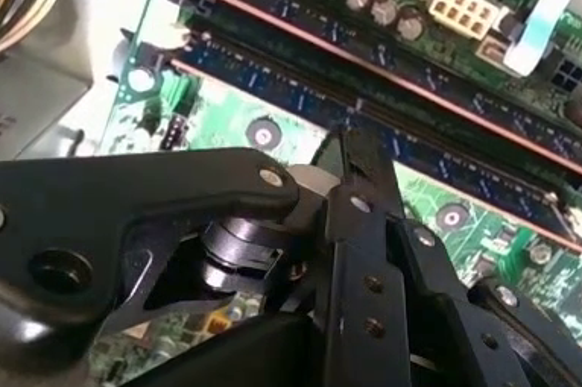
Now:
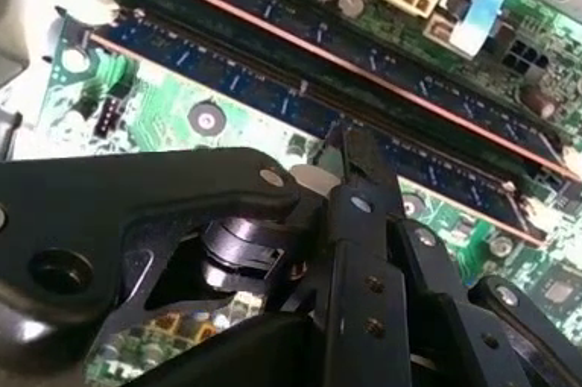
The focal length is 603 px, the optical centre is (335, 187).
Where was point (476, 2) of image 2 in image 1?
[530, 25]
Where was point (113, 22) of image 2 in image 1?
[186, 45]
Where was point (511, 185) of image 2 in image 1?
[553, 196]
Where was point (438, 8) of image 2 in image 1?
[491, 30]
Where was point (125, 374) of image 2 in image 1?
hidden
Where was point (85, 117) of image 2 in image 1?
[150, 134]
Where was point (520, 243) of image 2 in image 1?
[560, 251]
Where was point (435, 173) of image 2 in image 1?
[486, 186]
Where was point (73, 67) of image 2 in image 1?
[139, 86]
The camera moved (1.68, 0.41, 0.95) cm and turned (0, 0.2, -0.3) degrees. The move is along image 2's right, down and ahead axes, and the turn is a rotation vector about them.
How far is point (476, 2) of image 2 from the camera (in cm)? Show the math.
Match in image 1: (530, 25)
Lens distortion: small
Without the rotation = (530, 25) rotated by (0, -0.2, 0.3) degrees = (529, 26)
Disparity in x = 529 − 476 = 53 px
Pixels from centre = 529 − 335 = 194 px
Depth = (focal length × move right − pixels from centre × move ahead) / disparity = (603 × 1.68 − 194 × 0.95) / 53 = (1013.04 − 184.3) / 53 = 828.74 / 53 = 15.6 cm
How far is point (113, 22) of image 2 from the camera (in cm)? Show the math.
Match in image 1: (186, 45)
Lens distortion: small
Without the rotation = (186, 45) rotated by (0, -0.2, 0.3) degrees = (185, 44)
Disparity in x = 185 − 113 = 72 px
Pixels from centre = 185 − 335 = -150 px
Depth = (focal length × move right − pixels from centre × move ahead) / disparity = (603 × 1.68 − (-150) × 0.95) / 72 = (1013.04 − (-142.5)) / 72 = 1155.54 / 72 = 16.0 cm
